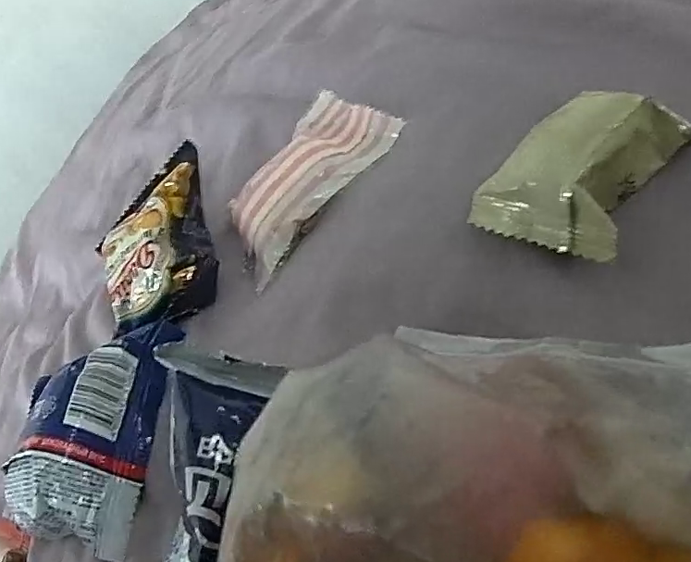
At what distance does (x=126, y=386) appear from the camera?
0.183 metres

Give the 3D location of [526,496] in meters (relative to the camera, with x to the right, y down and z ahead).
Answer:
(0.021, 0.025, 0.061)

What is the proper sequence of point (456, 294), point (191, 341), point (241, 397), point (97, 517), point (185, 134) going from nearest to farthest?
point (241, 397), point (456, 294), point (97, 517), point (191, 341), point (185, 134)

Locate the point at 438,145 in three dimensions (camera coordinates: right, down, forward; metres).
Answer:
(0.028, -0.045, 0.183)

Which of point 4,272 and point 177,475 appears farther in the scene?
point 4,272

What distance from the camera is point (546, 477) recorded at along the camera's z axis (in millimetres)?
62

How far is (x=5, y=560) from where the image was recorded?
0.194 meters

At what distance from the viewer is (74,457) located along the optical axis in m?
0.164

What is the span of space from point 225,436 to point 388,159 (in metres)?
0.115

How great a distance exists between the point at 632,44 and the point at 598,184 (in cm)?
8.0

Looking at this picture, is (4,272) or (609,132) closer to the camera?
(609,132)

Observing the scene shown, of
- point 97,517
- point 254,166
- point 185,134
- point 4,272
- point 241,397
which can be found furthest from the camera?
point 4,272

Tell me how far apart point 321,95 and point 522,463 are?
19.5 cm

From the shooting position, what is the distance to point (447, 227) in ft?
0.519

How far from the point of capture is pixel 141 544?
0.524 ft

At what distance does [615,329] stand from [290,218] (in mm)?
116

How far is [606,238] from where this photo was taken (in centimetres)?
12.1

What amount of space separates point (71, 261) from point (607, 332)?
0.306 m

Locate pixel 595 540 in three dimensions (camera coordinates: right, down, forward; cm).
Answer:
(2.9, 3.0, 5.7)

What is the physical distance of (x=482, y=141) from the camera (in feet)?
0.565

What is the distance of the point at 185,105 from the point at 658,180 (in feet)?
0.987

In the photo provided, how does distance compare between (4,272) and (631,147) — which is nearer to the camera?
(631,147)

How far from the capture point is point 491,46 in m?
0.204
